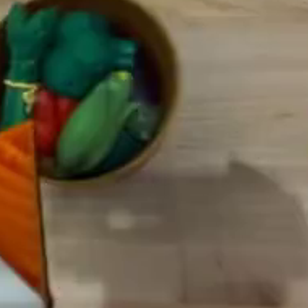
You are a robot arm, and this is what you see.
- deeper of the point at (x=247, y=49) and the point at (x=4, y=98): the point at (x=247, y=49)
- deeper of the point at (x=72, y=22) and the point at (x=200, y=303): the point at (x=200, y=303)
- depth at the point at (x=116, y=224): 469mm
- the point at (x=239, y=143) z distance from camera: 482mm
